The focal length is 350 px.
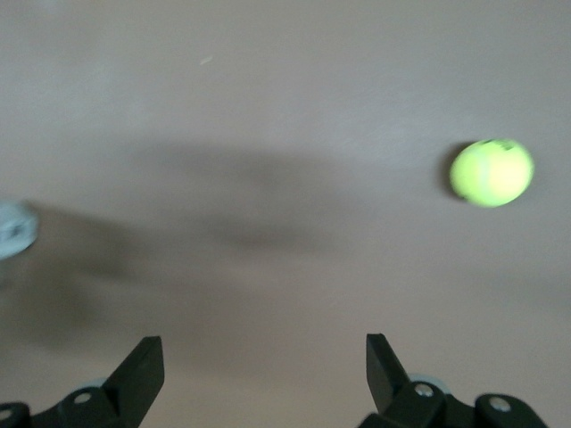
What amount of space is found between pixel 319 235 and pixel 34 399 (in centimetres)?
49.5

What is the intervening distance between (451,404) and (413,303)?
328 mm

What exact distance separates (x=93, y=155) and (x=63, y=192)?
0.066 meters

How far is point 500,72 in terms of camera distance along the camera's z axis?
0.354m

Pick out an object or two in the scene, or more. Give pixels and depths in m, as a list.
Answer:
- ball (492, 173): 0.321 m

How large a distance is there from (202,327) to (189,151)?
0.750ft

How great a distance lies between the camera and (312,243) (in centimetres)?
41.3

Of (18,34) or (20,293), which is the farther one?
(20,293)

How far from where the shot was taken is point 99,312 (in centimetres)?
46.9

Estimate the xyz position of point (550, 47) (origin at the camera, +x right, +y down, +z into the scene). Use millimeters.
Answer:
(264, -169, 344)

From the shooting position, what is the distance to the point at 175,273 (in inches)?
17.47

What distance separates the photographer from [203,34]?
1.259ft

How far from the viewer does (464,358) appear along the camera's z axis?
16.36 inches

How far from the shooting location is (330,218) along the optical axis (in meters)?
0.405

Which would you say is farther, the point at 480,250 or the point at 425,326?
the point at 425,326

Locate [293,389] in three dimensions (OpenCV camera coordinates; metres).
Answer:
(0.007, 0.230, 0.453)

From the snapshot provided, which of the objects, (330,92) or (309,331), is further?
(309,331)

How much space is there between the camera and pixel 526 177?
322 millimetres
